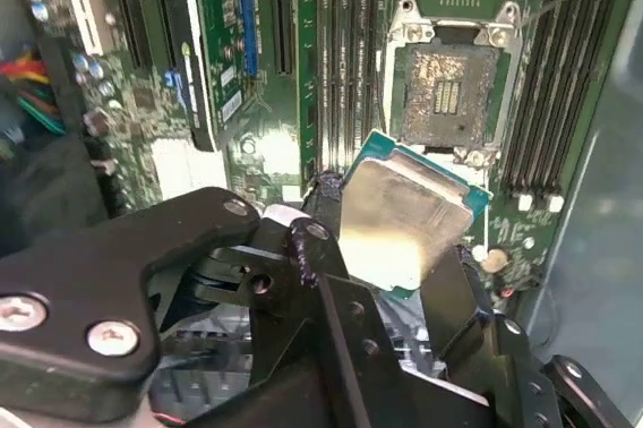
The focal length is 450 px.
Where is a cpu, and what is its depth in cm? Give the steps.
Position in the image: (402, 219)
Opposite edges: (342, 190), (447, 248)
Size in the image = sqrt((447 - 342)^2 + (248 - 190)^2) = 120 px
Actual size: about 4.1 cm
Distance = focal length * actual size / size in the image = 450 * 4.1 / 120 = 15.4 cm
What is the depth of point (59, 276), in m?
0.065
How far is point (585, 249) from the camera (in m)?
0.280
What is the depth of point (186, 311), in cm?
9.5
